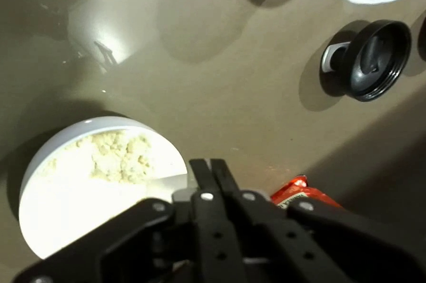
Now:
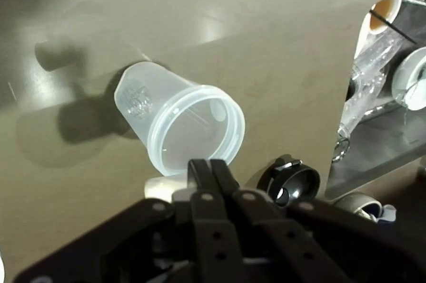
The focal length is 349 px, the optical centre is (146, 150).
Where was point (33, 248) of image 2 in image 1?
[193, 159]
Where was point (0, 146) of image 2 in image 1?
[144, 48]
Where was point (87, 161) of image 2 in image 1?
[230, 46]
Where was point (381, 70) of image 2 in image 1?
out of view
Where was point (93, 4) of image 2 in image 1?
out of view
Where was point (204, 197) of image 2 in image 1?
on the gripper
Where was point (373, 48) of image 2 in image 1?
out of view
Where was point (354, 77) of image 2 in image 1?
out of view
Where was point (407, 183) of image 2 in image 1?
out of view
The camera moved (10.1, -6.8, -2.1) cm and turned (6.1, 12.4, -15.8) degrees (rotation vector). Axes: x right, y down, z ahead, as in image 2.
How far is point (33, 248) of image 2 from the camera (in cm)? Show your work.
Same point in image 1: (193, 159)
Lens distortion: small
With the camera's turn undone = (193, 159) rotated by (-6.1, -12.4, 15.8) degrees = (109, 198)
Shift in x = 109 - 33 = 76 px
Pixels from centre = 109 - 146 = -37 px
Depth = (focal length × move right - pixels from centre × move ahead) / shift = (349 × 10.1 - (-37) × (-2.1)) / 76 = (3524.9 - 77.7) / 76 = 3447.2 / 76 = 45.4 cm
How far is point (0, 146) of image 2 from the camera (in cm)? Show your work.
Same point in image 1: (144, 48)
Lens distortion: small
With the camera's turn undone = (144, 48) rotated by (-6.1, -12.4, 15.8) degrees = (92, 79)
Shift in x = 92 - 0 = 92 px
Pixels from centre = 92 - 146 = -54 px
Depth = (focal length × move right - pixels from centre × move ahead) / shift = (349 × 10.1 - (-54) × (-2.1)) / 92 = (3524.9 - 113.4) / 92 = 3411.5 / 92 = 37.1 cm
